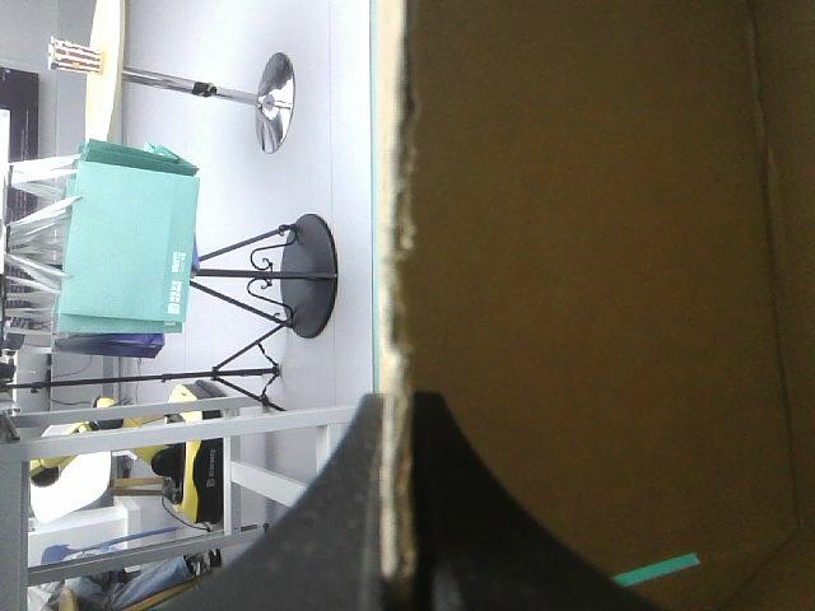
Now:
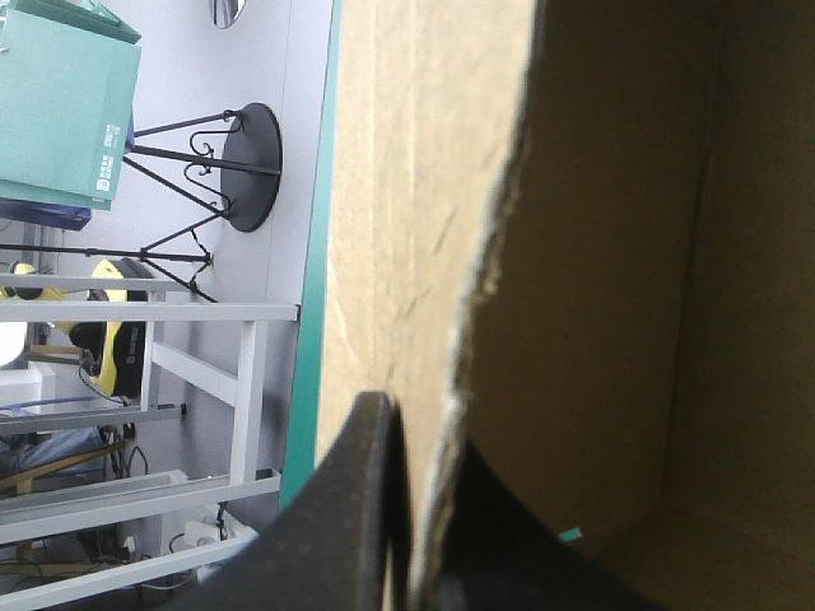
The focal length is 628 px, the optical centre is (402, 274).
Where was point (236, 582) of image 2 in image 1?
on the gripper
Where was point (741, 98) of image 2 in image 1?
out of view
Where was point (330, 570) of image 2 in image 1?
on the gripper
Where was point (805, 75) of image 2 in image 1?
out of view
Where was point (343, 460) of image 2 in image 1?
on the gripper
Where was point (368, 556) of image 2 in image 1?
on the gripper
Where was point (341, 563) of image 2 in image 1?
on the gripper
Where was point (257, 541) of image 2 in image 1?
on the gripper
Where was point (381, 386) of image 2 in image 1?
moved
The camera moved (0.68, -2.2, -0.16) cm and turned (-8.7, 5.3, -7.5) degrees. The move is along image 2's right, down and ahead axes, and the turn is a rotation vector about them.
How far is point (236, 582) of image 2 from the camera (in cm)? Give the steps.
In image 1: it moves with the camera, so can't triangulate
Depth ≈ 6.2 cm
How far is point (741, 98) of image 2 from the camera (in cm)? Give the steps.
In image 1: out of view, so can't triangulate
Depth ≈ 24.3 cm
